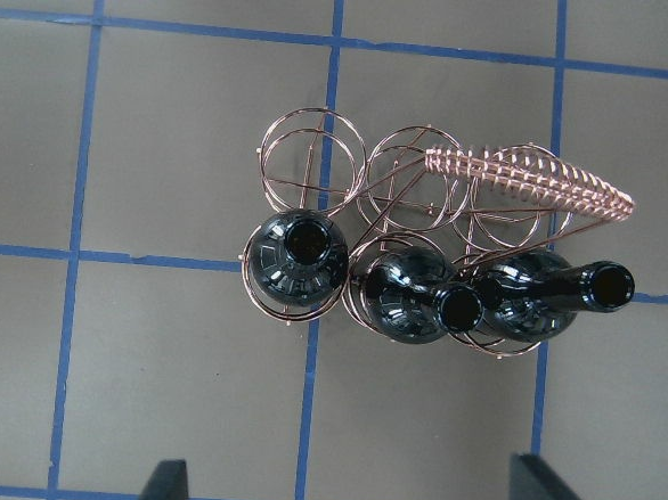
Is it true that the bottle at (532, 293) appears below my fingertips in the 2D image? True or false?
False.
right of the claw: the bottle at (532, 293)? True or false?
True.
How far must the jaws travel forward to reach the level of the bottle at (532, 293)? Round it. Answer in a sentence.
Counting only the direction the gripper points, the bottle at (532, 293) is ahead of the jaw tips by 20 centimetres.
